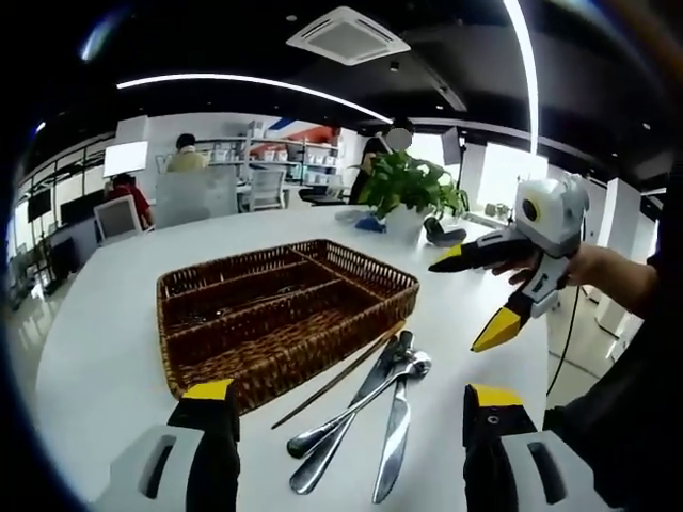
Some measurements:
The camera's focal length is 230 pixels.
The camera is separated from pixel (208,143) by 315.9 cm.
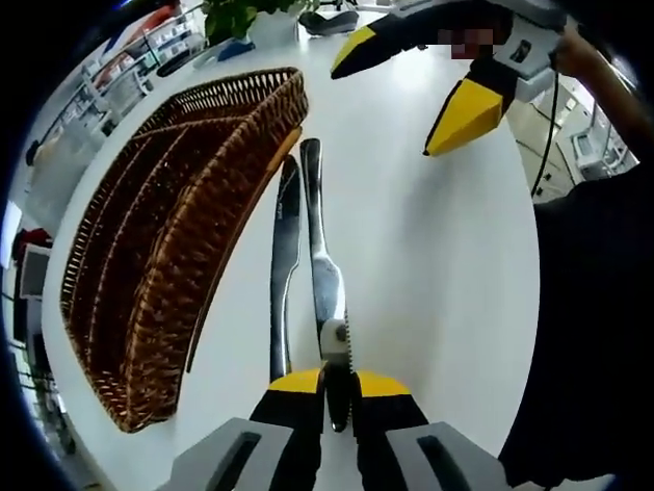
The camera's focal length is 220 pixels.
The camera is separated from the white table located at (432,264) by 13.5 cm.
